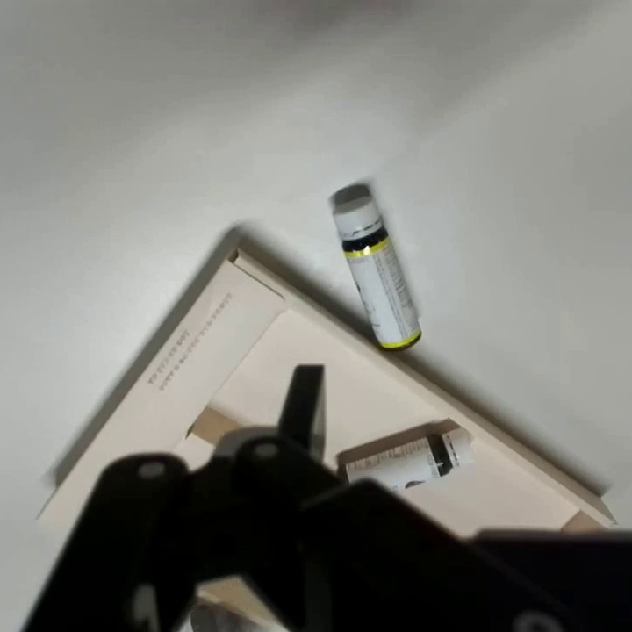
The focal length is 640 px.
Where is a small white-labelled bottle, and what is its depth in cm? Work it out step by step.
Position in the image: (418, 462)
Edges: (404, 444), (418, 484)
Span in pixels = sqrt((418 - 404)**2 + (484 - 444)**2) = 42 px
True span ~ 2.4 cm
Depth = focal length * true span / span in pixels = 640 * 2.4 / 42 = 36.6 cm
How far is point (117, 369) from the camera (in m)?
0.344
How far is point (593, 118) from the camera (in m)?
0.327
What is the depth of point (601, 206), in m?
0.347
